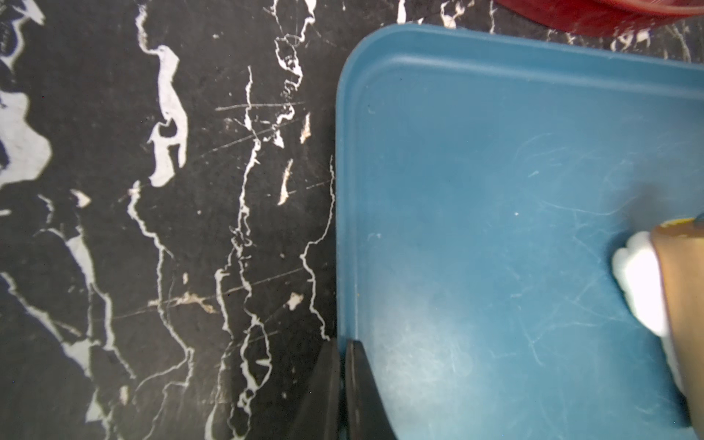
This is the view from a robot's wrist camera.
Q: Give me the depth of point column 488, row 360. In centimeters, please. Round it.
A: About 11 cm.
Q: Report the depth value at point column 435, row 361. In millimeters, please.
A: Approximately 105 mm.
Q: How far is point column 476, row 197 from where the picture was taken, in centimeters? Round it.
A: The depth is 11 cm.
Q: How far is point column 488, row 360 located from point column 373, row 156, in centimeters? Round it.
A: Somewhere around 10 cm.
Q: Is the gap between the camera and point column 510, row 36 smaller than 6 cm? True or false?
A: false
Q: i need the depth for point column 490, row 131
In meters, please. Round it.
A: I'd estimate 0.12 m.
